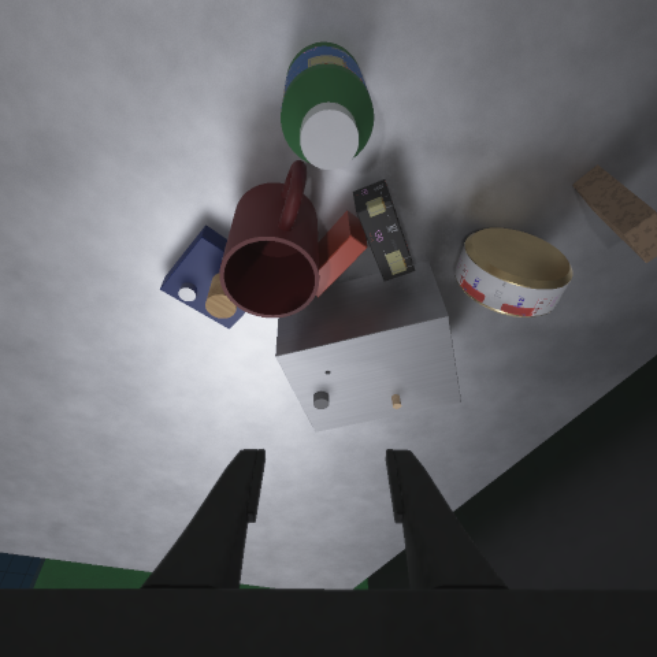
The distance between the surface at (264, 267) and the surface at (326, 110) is 7.0 in.
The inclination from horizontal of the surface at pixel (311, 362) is 0°.
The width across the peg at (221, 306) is 1.0 in.
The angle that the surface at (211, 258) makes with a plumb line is 90°.
